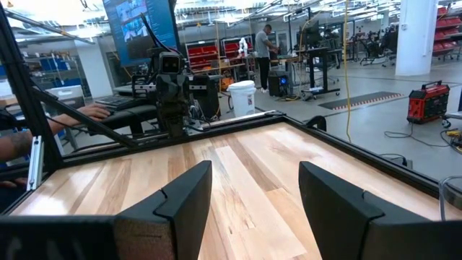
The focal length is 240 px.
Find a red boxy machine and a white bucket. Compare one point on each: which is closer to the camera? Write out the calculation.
Red boxy machine: pixel (427, 101), depth ≈ 264.1 cm
White bucket: pixel (242, 97), depth ≈ 359.5 cm
Comparison: 264.1 < 359.5
Closer: red boxy machine
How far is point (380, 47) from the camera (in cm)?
503.9
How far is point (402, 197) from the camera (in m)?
0.349
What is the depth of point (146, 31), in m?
1.199
